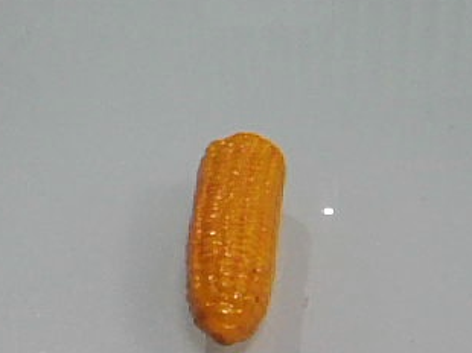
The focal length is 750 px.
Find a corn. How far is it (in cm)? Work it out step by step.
Location: (233, 232)
Opposite edges: (188, 233), (278, 242)
Span in the image = √((278 - 188)² + (242 - 233)²) = 90 px
Physical span ≈ 4.1 cm
Distance from the camera = focal length · physical span / span in the image = 750 · 4.1 / 90 = 34.2 cm
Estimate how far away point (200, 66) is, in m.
0.56
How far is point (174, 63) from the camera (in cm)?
57.1
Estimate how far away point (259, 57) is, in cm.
57.1
